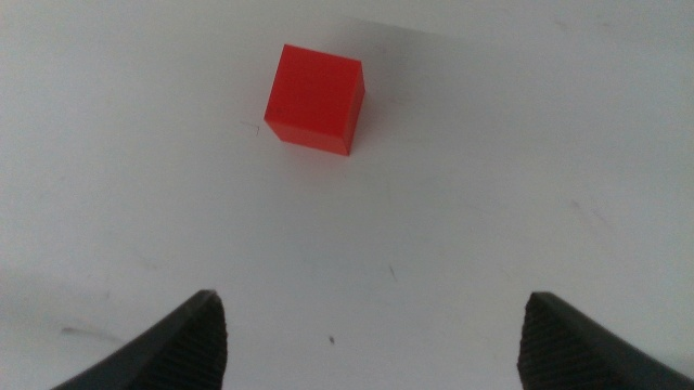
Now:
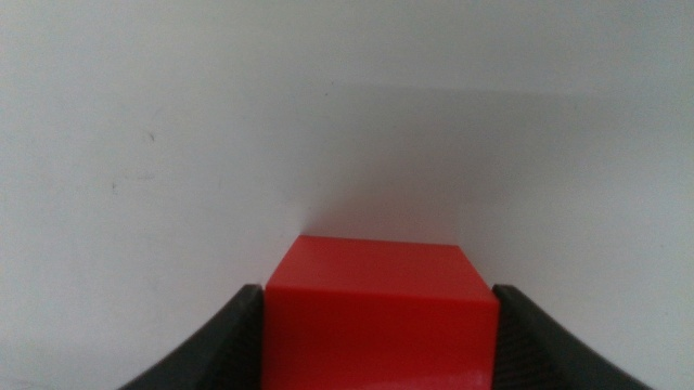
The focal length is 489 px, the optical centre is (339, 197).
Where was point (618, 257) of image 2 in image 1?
[246, 283]
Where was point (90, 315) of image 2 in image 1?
[22, 268]
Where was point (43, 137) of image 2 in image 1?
[29, 189]
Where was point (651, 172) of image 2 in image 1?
[265, 248]
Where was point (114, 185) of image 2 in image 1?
[50, 214]
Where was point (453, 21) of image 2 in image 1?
[199, 174]
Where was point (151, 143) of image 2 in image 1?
[70, 200]
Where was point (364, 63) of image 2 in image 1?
[161, 183]
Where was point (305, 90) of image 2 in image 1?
[135, 190]
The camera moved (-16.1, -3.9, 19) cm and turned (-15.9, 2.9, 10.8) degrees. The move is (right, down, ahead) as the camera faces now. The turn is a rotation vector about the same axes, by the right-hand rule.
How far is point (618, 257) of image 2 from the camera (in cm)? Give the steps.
In image 1: (246, 283)
Lens distortion: small
Corrected for the turn = (246, 283) rotated by (15.9, -2.9, -10.8) degrees = (227, 165)
Parallax in x = 227 − 618 = -391 px
Pixels from centre = 227 − 339 = -112 px
Depth = (focal length × move right − pixels from centre × move ahead) ÷ parallax = (489 × (-16.1) − (-112) × 19) ÷ (-391) = (-7872.9 − (-2128)) ÷ (-391) = -5744.9 ÷ (-391) = 14.7 cm
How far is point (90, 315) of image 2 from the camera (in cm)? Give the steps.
In image 1: (22, 268)
Lens distortion: small
Corrected for the turn = (22, 268) rotated by (15.9, -2.9, -10.8) degrees = (-1, 194)
Parallax in y = 194 − 315 = -121 px
Pixels from centre = 194 − 197 = -3 px
Depth = (focal length × move down − pixels from centre × move ahead) ÷ parallax = (489 × (-3.9) − (-3) × 19) ÷ (-121) = (-1907.1 − (-57)) ÷ (-121) = -1850.1 ÷ (-121) = 15.3 cm
